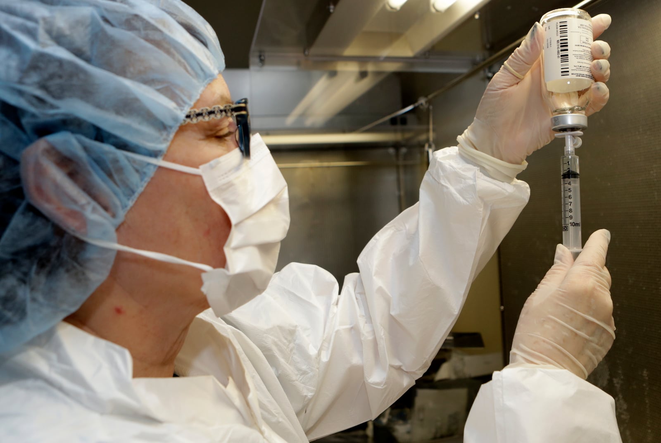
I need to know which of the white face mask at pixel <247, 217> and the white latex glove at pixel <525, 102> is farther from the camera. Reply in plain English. For the white face mask at pixel <247, 217> versus the white latex glove at pixel <525, 102>, the deeper object is the white latex glove.
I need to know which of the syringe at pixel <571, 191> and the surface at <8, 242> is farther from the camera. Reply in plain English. For the syringe at pixel <571, 191> versus the surface at <8, 242>, the deeper object is the syringe at pixel <571, 191>.
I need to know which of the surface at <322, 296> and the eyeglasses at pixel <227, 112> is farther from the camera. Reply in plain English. For the surface at <322, 296> versus the eyeglasses at pixel <227, 112>, the deeper object is the surface at <322, 296>.
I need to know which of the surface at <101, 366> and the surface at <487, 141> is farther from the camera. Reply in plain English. For the surface at <101, 366> versus the surface at <487, 141>, the deeper object is the surface at <487, 141>.
